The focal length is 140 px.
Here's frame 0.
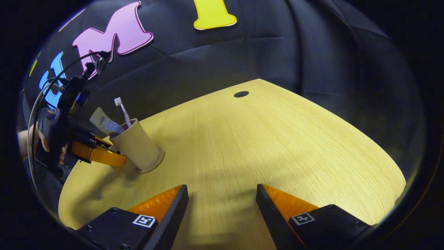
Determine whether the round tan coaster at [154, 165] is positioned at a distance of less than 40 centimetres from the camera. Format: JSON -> {"estimate": true}
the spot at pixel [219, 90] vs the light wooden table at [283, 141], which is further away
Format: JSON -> {"estimate": "spot at pixel [219, 90]"}
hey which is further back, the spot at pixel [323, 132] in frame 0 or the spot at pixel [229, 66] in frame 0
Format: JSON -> {"estimate": "spot at pixel [229, 66] in frame 0"}
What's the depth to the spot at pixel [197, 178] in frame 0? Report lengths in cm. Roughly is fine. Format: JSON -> {"estimate_cm": 20}
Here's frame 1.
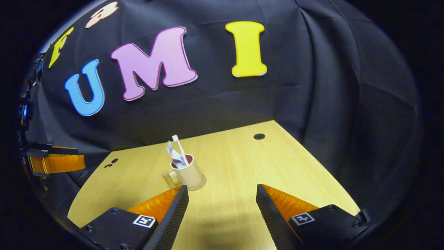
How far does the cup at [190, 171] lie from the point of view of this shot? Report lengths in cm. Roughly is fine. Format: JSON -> {"estimate_cm": 36}
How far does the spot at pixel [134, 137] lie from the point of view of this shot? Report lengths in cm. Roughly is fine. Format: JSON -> {"estimate_cm": 68}
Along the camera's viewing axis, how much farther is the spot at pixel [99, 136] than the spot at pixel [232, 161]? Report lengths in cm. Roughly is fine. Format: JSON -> {"estimate_cm": 9}
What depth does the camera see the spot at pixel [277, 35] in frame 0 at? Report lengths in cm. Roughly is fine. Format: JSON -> {"estimate_cm": 42}
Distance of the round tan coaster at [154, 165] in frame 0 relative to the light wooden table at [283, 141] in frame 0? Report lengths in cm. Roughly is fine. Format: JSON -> {"estimate_cm": 26}
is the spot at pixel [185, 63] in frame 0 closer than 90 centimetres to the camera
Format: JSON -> {"estimate": true}
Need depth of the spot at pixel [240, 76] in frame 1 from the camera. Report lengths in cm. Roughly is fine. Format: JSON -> {"estimate_cm": 57}
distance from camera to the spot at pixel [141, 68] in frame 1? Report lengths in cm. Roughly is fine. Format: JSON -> {"estimate_cm": 47}
